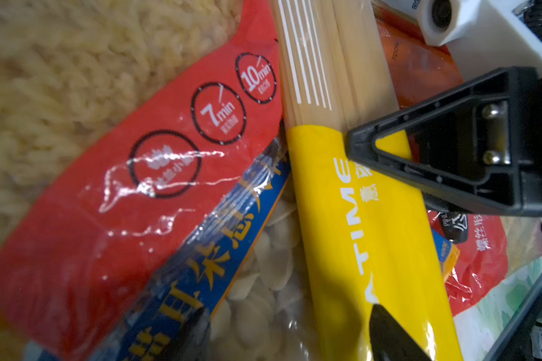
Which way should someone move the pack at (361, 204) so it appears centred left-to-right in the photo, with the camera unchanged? Left.
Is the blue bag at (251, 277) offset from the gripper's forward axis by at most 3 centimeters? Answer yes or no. Yes.
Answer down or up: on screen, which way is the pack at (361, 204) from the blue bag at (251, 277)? Up.
